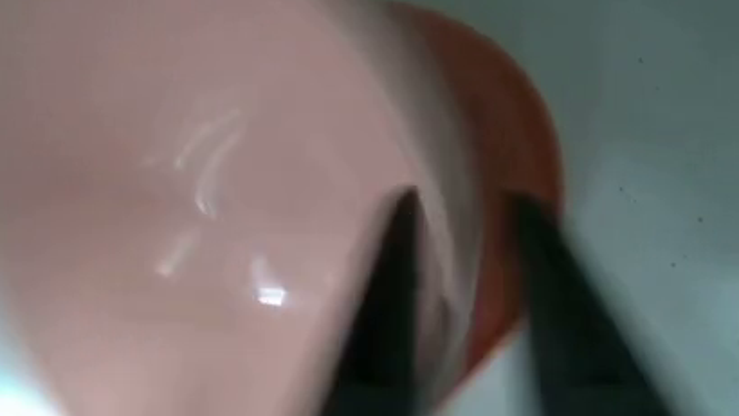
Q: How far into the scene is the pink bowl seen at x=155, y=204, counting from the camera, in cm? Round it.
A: Its depth is about 17cm.
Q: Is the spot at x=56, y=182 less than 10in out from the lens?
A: Yes
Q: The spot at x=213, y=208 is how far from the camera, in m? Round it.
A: It's 0.17m away.
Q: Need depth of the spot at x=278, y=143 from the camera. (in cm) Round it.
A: Approximately 16cm.
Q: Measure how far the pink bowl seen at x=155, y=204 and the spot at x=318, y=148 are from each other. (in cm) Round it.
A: Looks like 5cm.
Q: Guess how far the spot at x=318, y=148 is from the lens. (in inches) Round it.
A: Depth: 6in.
